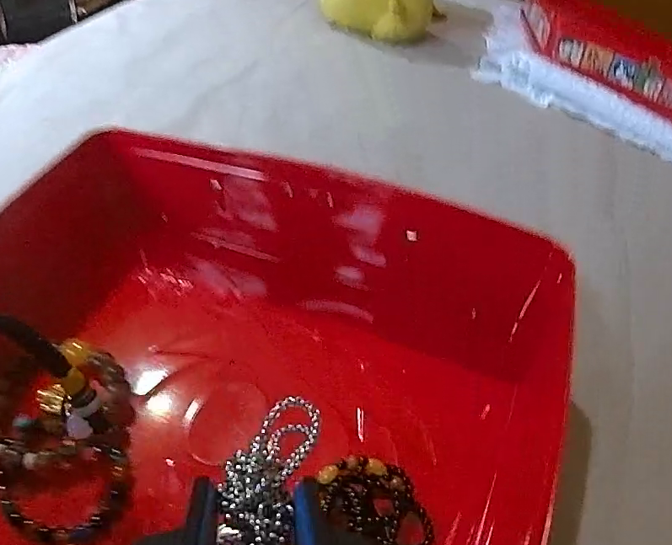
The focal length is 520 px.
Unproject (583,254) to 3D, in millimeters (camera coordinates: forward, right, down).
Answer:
(313, 163, -18)

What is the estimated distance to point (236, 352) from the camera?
0.237 metres

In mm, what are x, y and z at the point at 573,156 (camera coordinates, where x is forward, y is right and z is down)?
(410, 207, -107)

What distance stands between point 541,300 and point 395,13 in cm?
41.4

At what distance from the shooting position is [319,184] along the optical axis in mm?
238

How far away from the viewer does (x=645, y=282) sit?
0.304 metres

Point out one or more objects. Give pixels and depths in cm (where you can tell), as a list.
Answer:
- silver chain (262, 483)
- dark bead bracelet (380, 499)
- red tray (524, 289): 22.4 cm
- red box (625, 61): 47.1 cm

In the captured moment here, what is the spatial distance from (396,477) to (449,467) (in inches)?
1.43

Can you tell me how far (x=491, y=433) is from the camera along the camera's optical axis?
0.709ft

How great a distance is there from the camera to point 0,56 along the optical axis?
146.0 centimetres

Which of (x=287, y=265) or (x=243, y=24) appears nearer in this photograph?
(x=287, y=265)

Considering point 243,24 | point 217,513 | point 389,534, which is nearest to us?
point 217,513

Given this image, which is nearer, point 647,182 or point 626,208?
point 626,208

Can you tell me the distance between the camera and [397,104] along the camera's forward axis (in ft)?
1.420

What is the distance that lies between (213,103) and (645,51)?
1.507ft

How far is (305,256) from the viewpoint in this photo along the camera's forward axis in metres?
0.263

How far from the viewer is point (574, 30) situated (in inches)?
18.55

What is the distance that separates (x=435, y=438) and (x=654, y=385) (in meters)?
0.140
